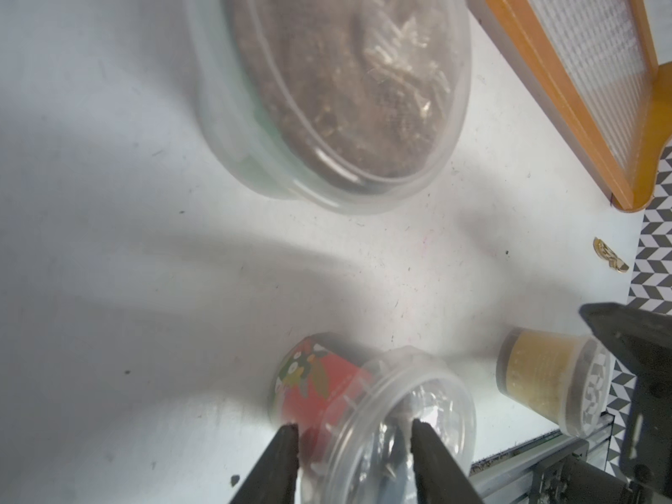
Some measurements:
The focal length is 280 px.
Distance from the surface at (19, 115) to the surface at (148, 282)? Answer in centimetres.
5.5 cm or so.

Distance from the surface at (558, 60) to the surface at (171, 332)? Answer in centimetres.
29.1 cm or so.

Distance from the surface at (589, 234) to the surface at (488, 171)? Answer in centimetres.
26.7 cm or so.

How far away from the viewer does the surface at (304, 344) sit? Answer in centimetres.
Roughly 13.4 cm from the viewpoint.

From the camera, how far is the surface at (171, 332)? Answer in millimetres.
It's about 105 mm away.

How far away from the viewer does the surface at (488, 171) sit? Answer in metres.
That's 0.220 m.

